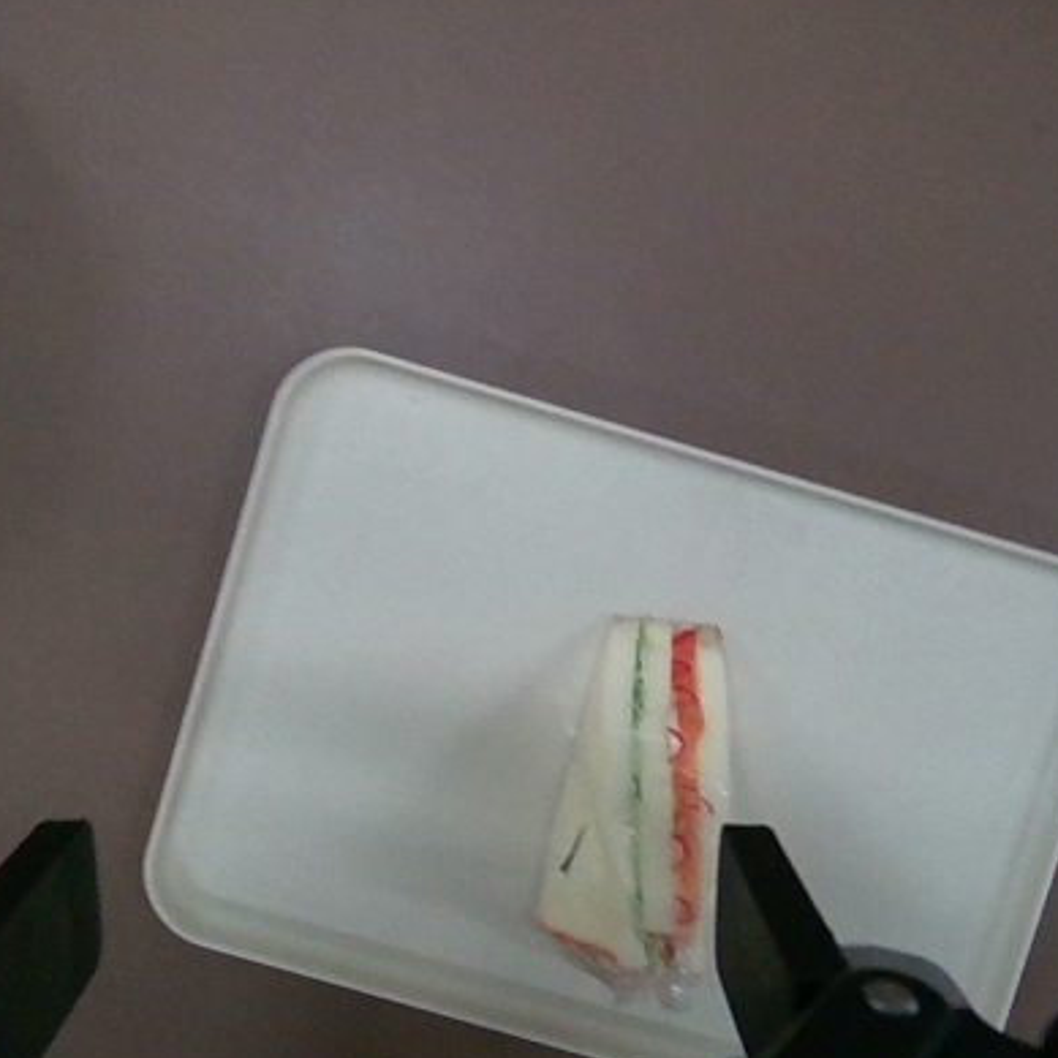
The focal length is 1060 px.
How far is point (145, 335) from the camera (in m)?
0.451
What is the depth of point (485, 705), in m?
0.456
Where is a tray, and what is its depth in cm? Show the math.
Location: (441, 542)
Endpoints: (209, 627), (1054, 868)
Size in pixels = √((1054 - 209)² + (868 - 627)²) = 879 px
Actual size ≈ 38.2 cm
Distance from the camera = focal length · actual size / size in pixels = 1060 · 38.2 / 879 = 46.1 cm
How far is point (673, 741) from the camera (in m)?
0.431
